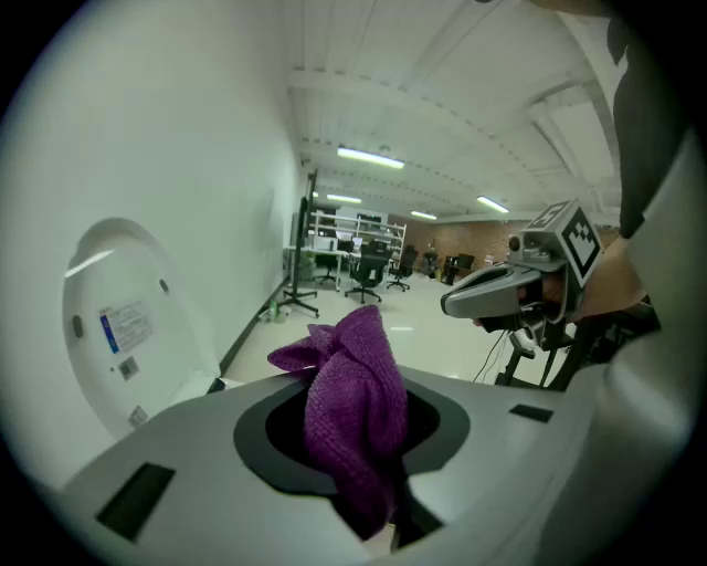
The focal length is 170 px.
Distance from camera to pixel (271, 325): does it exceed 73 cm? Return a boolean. true
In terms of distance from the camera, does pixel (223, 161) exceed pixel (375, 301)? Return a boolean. false
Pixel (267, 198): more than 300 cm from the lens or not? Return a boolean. false
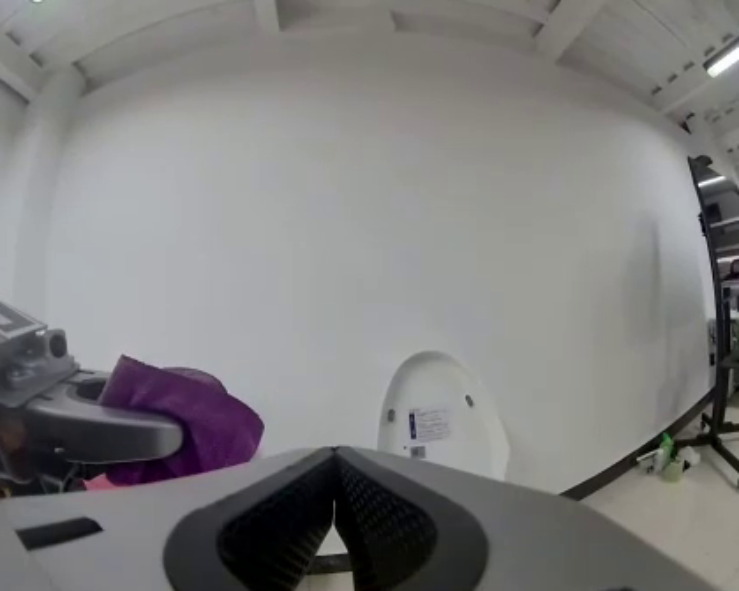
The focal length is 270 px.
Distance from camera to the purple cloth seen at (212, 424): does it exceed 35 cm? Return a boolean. false
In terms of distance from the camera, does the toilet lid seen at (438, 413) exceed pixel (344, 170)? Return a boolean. false
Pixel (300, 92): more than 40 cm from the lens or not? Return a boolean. true
